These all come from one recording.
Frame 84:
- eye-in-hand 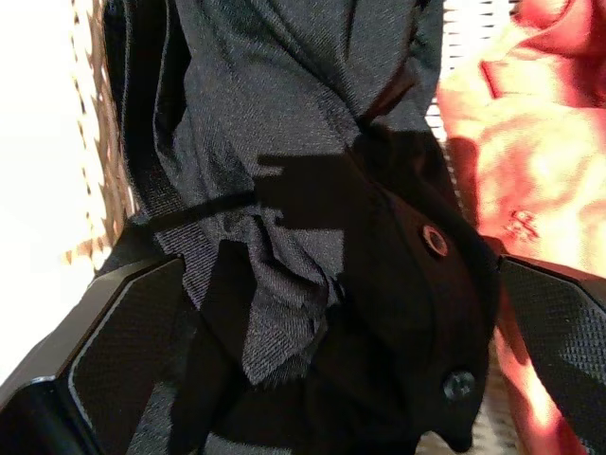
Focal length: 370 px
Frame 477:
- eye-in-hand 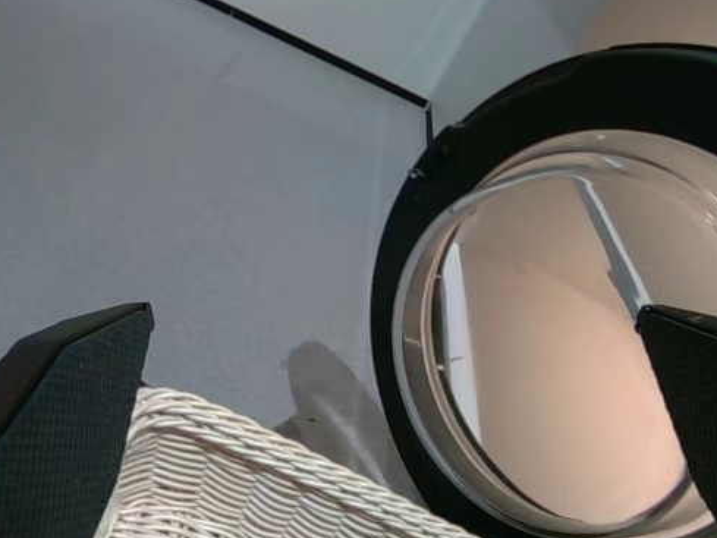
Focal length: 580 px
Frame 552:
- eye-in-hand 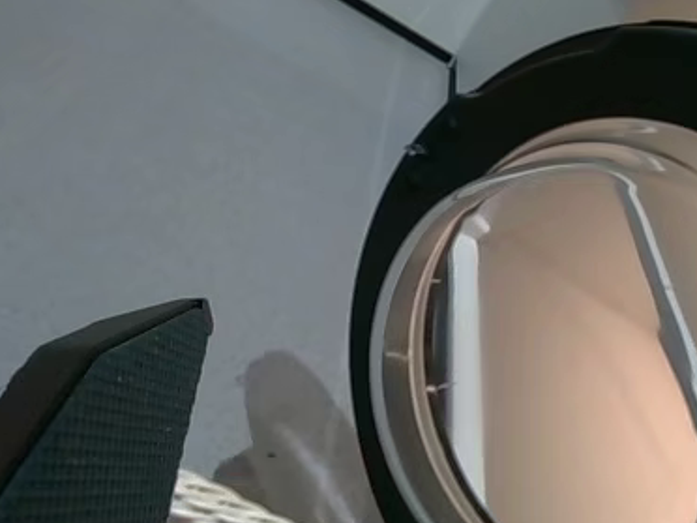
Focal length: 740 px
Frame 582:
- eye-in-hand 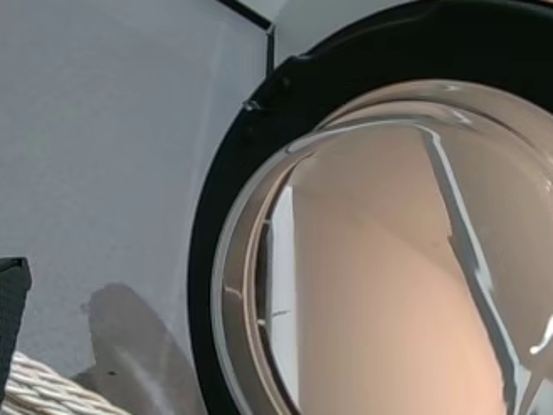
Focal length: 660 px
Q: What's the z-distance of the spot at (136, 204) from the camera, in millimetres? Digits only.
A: 1007
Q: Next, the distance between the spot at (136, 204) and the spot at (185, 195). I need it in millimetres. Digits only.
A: 113
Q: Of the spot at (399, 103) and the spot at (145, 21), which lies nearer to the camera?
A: spot at (399, 103)
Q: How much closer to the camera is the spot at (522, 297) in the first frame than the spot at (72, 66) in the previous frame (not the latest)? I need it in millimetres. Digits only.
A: 975
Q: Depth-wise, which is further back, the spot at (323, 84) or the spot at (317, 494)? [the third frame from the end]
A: spot at (323, 84)
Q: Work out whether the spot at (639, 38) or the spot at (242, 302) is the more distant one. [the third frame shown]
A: spot at (242, 302)
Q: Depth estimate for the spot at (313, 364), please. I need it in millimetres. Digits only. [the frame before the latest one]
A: 904
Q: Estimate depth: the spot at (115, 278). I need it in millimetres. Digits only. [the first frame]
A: 82
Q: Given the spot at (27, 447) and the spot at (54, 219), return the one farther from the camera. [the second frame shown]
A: spot at (54, 219)
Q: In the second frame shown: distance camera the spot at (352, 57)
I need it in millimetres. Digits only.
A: 1747
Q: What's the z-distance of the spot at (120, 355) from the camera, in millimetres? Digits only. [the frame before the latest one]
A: 91
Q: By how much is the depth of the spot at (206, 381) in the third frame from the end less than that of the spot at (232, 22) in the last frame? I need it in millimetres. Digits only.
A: 1032
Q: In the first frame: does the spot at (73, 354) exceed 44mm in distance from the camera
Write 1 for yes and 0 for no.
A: 1
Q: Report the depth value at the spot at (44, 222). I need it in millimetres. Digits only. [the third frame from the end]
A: 792
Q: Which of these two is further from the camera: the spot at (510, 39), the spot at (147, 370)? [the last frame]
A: spot at (147, 370)
